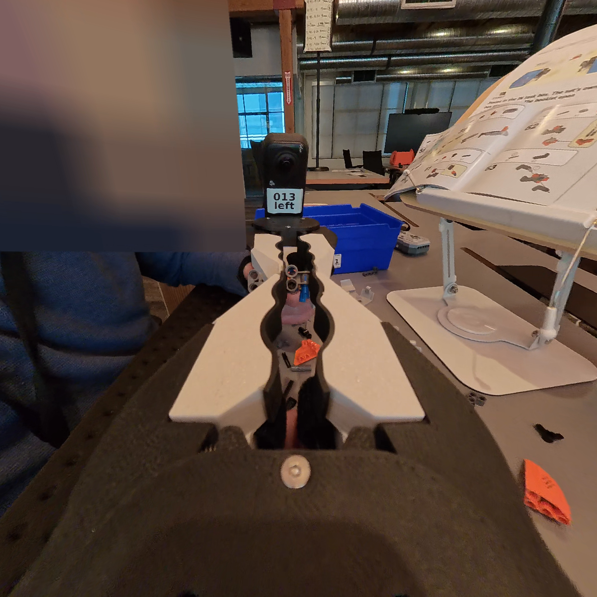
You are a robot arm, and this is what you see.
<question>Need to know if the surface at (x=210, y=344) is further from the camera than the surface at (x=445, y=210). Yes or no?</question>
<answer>no</answer>
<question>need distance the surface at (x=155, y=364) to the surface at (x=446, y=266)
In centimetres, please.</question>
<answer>The distance is about 43.0cm.</answer>
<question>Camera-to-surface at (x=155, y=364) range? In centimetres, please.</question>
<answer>That's 28.6cm.</answer>
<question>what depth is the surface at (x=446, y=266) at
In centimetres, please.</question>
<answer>The surface at (x=446, y=266) sits about 39.4cm away.</answer>
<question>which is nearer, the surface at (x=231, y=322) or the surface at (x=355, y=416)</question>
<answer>Going with the surface at (x=355, y=416).</answer>
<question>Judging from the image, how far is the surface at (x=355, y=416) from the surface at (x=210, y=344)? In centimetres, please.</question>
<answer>About 5.0cm apart.</answer>
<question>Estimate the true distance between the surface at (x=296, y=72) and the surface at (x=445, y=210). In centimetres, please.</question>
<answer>Just about 574.8cm.</answer>
